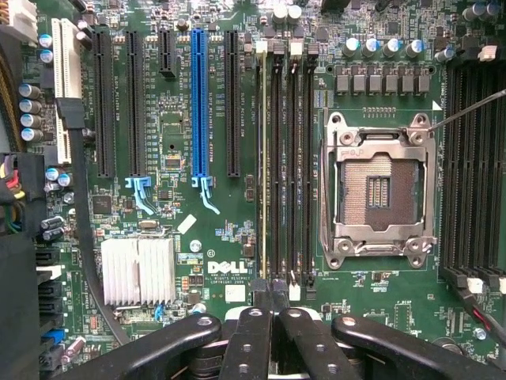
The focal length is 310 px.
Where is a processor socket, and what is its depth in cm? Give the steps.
Position in the image: (382, 191)
Endpoints: (378, 128), (378, 255)
Apparent span = 255 - 128 = 127 px
True span ~ 8.3 cm
Distance = focal length * true span / apparent span = 310 * 8.3 / 127 = 20.3 cm
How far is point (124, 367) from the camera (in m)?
0.08
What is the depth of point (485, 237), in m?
0.21
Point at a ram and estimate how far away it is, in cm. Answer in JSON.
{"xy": [264, 158], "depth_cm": 20.0}
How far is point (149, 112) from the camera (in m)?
0.20
